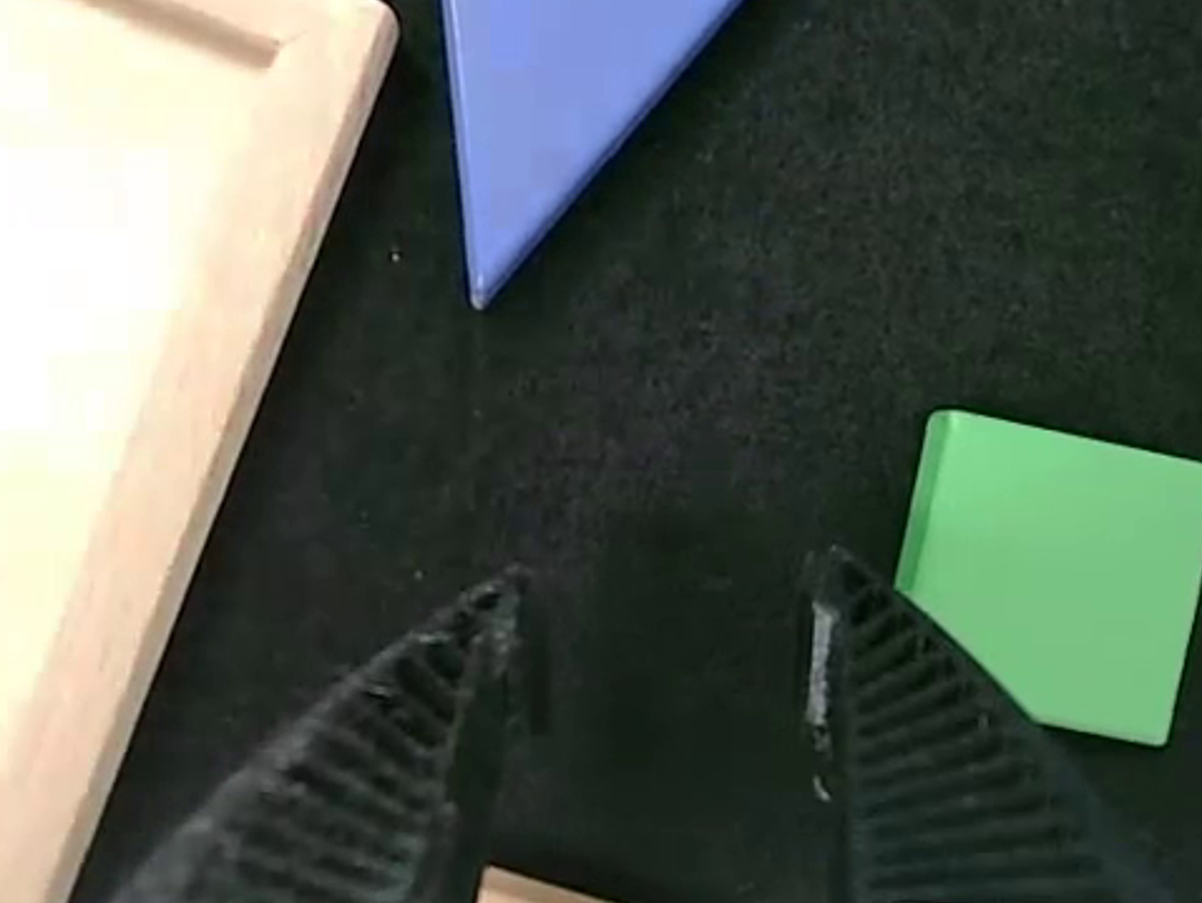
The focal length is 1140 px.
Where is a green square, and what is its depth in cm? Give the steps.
Pixel: (1059, 579)
Opposite edges: (902, 545), (1194, 609)
Apparent size = √((1194 − 902)² + (609 − 545)²) = 299 px
Physical size ≈ 3.6 cm
Distance = focal length × physical size ÷ apparent size = 1140 × 3.6 ÷ 299 = 13.7 cm
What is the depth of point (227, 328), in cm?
13.9
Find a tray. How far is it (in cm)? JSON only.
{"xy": [76, 320], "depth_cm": 14.1}
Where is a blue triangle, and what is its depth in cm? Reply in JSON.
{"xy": [579, 31], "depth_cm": 13.6}
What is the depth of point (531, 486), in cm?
14.4
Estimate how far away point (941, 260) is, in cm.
14.7
